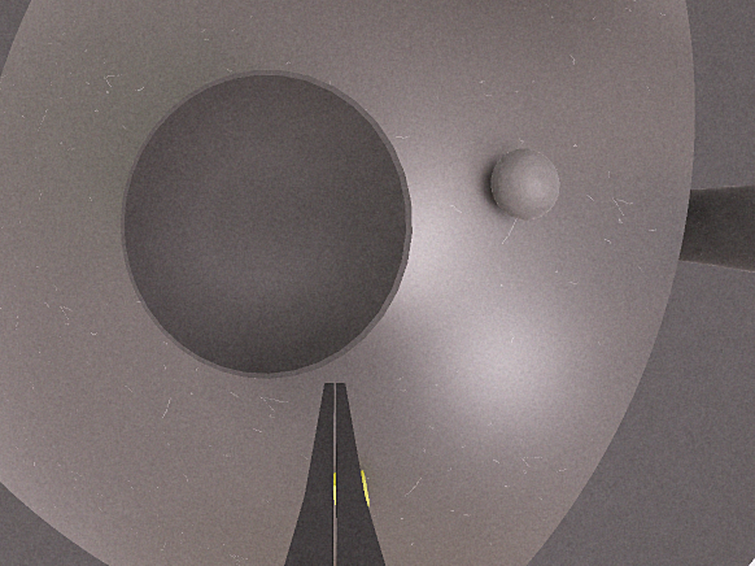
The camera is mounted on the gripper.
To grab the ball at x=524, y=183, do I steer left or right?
Pretty sure it's right.
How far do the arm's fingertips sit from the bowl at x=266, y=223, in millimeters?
Around 124 millimeters to the bowl at x=266, y=223.
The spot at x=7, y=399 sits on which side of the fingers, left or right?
Left for the spot at x=7, y=399.
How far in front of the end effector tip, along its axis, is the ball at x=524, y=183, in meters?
Something like 0.073 meters.
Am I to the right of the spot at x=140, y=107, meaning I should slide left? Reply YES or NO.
YES
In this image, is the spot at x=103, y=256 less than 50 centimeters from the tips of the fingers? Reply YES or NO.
YES
